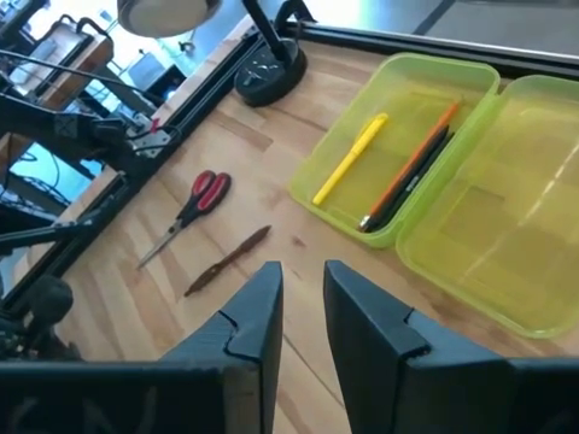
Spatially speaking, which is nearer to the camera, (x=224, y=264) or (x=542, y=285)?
(x=542, y=285)

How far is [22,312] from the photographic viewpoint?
67.5cm

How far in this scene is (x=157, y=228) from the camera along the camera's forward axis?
2.004 ft

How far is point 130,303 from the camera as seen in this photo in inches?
21.56

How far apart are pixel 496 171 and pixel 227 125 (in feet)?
1.413

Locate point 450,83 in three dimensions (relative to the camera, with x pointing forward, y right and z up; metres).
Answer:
(0.441, 0.178, 0.148)

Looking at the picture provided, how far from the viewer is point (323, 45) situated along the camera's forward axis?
2.094ft

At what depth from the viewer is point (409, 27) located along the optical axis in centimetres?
195.9

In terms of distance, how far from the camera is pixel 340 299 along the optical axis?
0.090m

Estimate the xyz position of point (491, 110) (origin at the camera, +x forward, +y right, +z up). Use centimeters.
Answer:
(39.0, 19.8, 10.5)

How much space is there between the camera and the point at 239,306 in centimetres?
7.6

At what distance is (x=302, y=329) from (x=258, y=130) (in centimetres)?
33.2

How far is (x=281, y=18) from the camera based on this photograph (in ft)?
2.300

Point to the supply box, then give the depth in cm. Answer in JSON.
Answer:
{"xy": [468, 181], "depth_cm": 38.1}

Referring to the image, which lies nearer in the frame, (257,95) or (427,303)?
(427,303)

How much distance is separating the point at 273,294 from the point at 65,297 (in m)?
0.493

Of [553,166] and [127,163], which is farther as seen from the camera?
[127,163]

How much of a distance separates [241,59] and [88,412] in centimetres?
75.6
